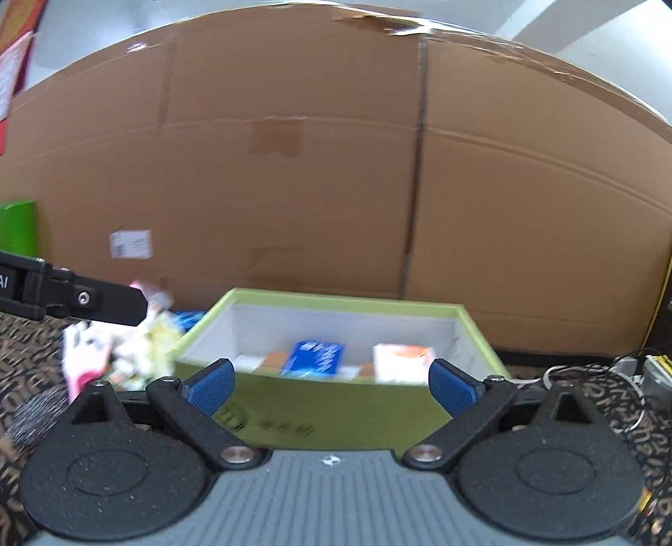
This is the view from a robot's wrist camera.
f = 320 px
the blue packet located at x=314, y=358 distance from the point at x=335, y=248 (cm) = 13.4
closer: the point at x=98, y=253 or the blue packet located at x=314, y=358 = blue packet located at x=314, y=358
sensor-to-point at x=193, y=141 distance (cm) = 36.0
